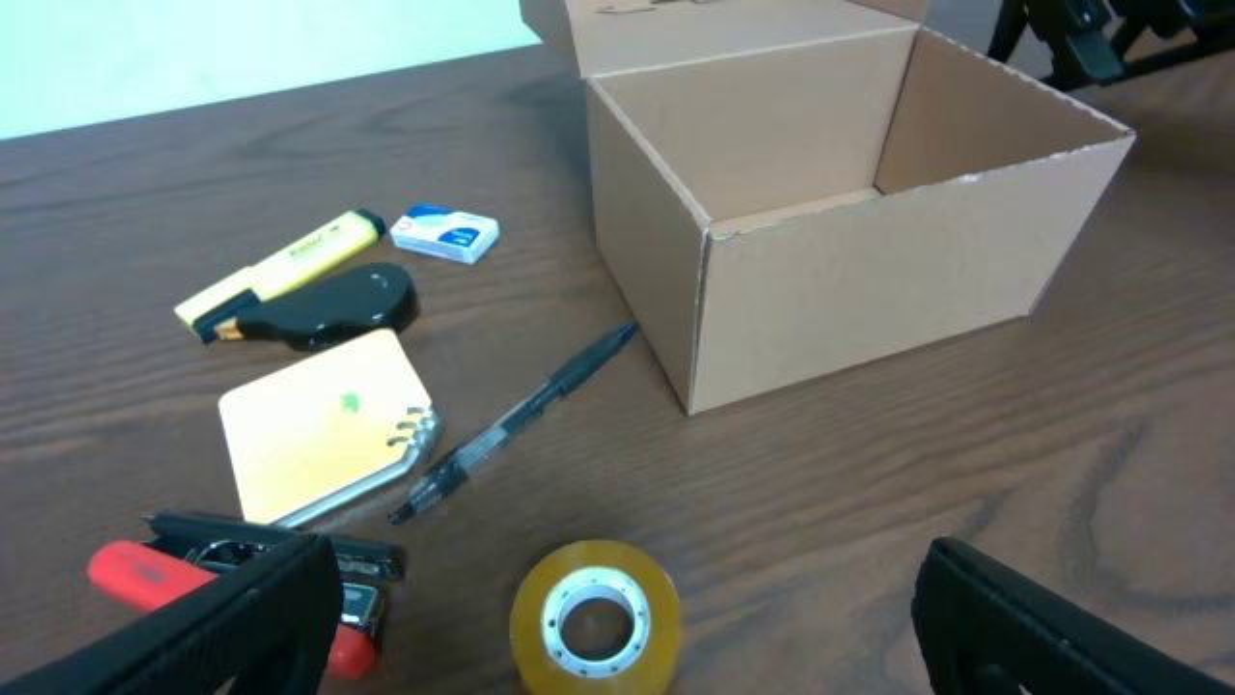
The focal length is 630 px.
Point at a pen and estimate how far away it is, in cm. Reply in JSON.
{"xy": [460, 462], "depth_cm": 25.9}
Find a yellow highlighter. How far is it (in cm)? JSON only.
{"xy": [263, 280], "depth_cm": 32.9}
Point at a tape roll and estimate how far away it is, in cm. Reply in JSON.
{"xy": [599, 570], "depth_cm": 21.4}
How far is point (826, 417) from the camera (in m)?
0.278
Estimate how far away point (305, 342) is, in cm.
30.6
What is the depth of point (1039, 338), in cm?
31.0
